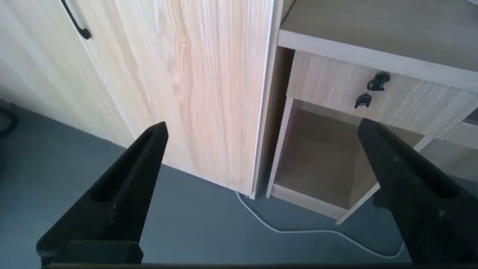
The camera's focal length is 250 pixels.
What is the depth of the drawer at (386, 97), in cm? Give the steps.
True span ≈ 29.4 cm
Endpoints: (290, 74), (464, 117)
Apparent span = √((464 − 290)² + (117 − 74)²) = 179 px
Depth = focal length × true span ÷ apparent span = 250 × 29.4 ÷ 179 = 41.1 cm
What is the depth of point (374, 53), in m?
0.346
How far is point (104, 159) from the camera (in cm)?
104.6
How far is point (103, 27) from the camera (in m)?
0.478
